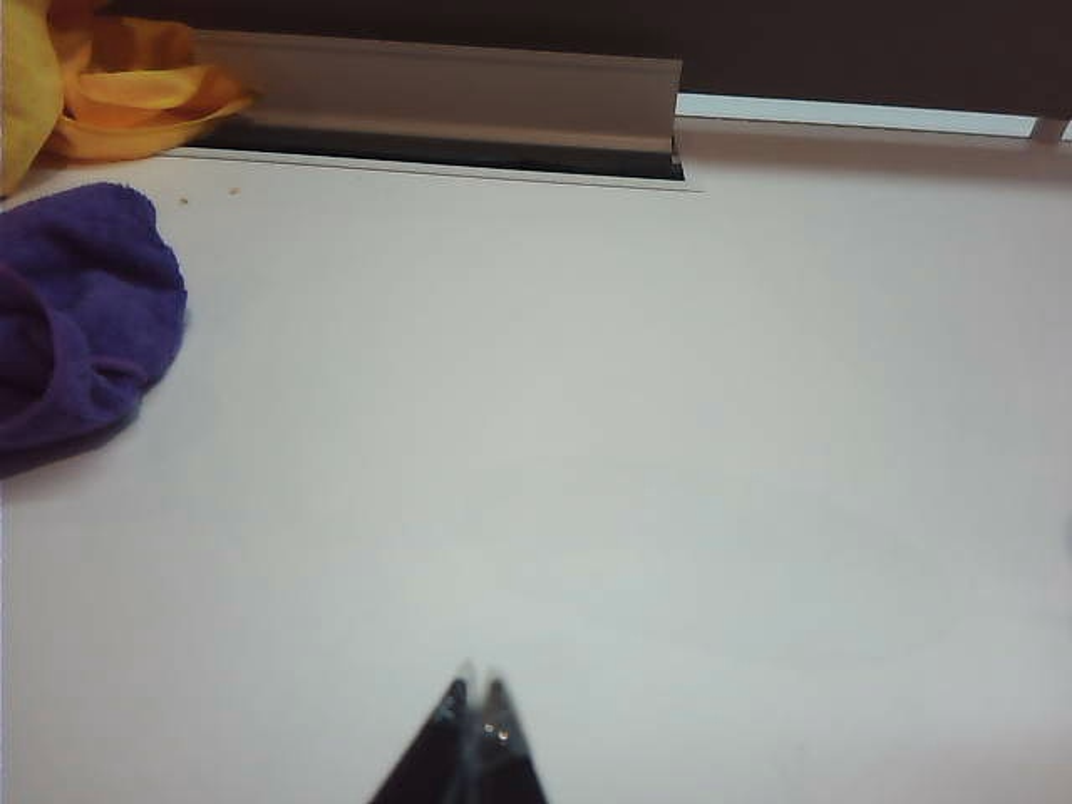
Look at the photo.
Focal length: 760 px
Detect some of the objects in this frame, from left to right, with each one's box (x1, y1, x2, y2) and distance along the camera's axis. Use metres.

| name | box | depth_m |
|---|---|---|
| purple cloth | [0, 184, 186, 452] | 0.305 |
| orange cloth | [0, 0, 253, 194] | 0.486 |

